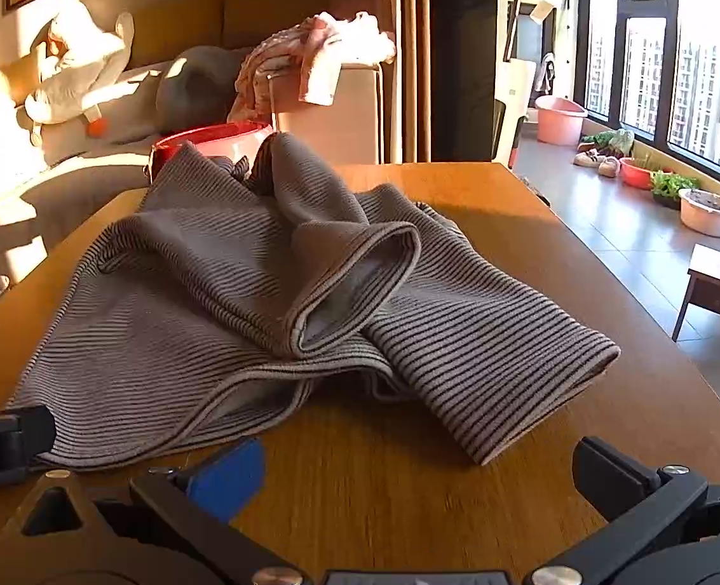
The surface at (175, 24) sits 1.503 m from the camera.
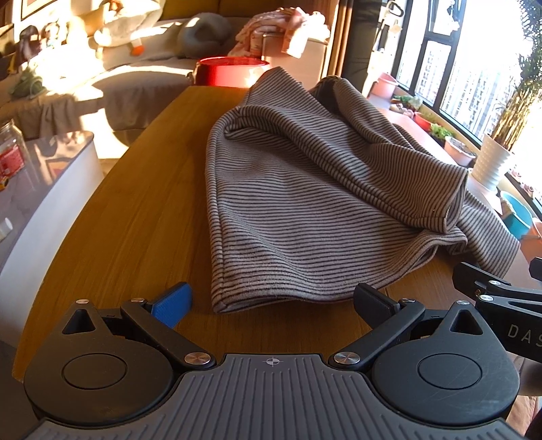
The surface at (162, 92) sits 0.865 m from the camera.
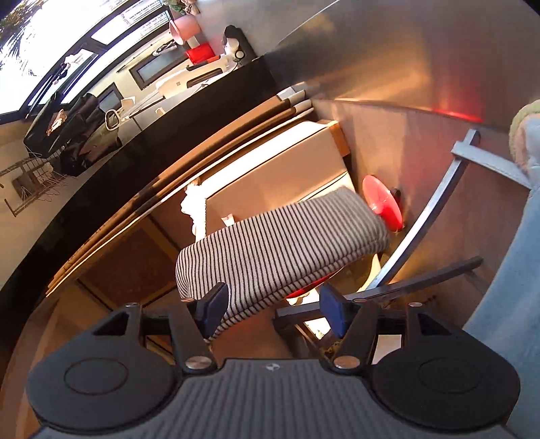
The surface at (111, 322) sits 0.069 m from the camera.
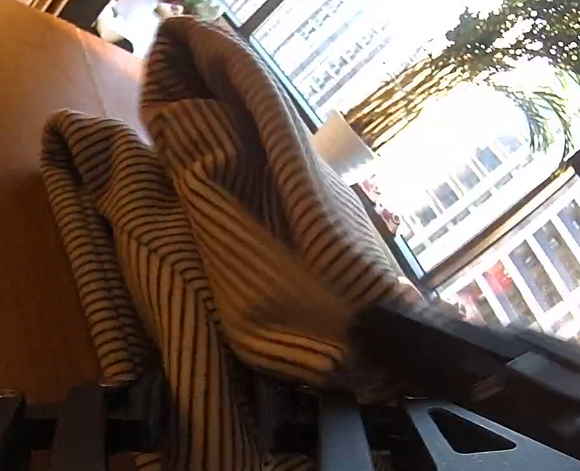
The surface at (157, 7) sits 2.659 m from the camera.
